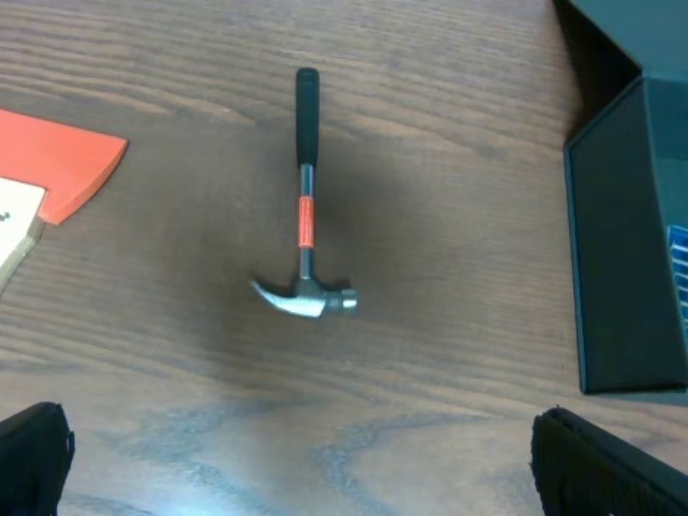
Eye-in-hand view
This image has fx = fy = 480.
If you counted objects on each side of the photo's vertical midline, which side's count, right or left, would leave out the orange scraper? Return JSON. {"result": "right"}
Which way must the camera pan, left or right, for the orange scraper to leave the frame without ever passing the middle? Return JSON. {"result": "right"}
